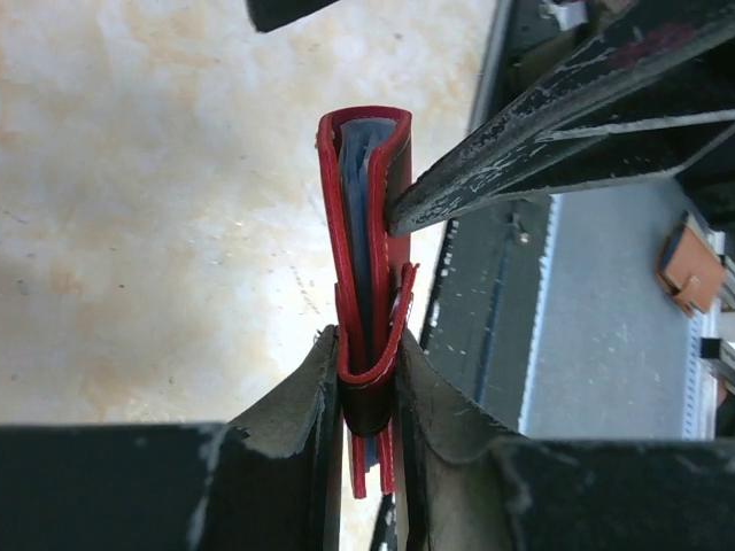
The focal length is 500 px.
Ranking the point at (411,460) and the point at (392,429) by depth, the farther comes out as the point at (392,429).
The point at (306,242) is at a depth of 28.4 centimetres.
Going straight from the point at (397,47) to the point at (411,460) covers 33.0 centimetres.
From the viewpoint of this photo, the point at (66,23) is 21.2 centimetres away.
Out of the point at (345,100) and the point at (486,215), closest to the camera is the point at (345,100).
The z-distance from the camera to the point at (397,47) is 34.5 centimetres.
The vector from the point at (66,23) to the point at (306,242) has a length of 15.0 centimetres.
